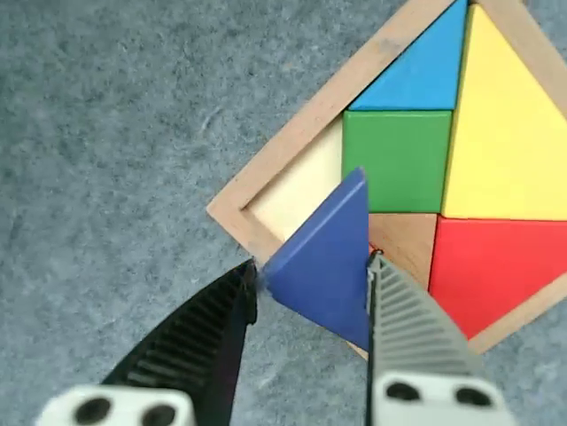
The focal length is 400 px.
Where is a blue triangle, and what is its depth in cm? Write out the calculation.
Position in the image: (420, 80)
Opposite edges: (404, 51), (455, 103)
Size in the image = sqrt((455 - 404)^2 + (103 - 51)^2) = 73 px
Actual size: about 2.4 cm
Distance = focal length * actual size / size in the image = 400 * 2.4 / 73 = 13.2 cm
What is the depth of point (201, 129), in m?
0.150
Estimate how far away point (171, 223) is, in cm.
16.4
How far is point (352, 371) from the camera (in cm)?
18.2
